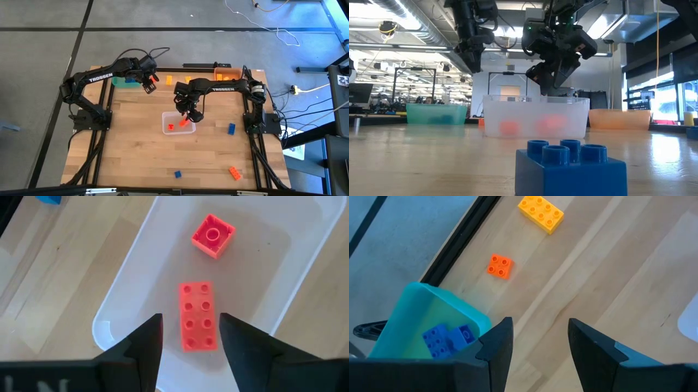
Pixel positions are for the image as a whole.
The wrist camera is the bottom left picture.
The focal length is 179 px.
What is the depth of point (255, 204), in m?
0.190
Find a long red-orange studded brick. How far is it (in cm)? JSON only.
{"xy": [197, 317], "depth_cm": 16.8}
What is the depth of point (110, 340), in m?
0.159
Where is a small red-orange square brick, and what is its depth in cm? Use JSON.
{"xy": [213, 236], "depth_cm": 18.5}
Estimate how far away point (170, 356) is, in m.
0.197
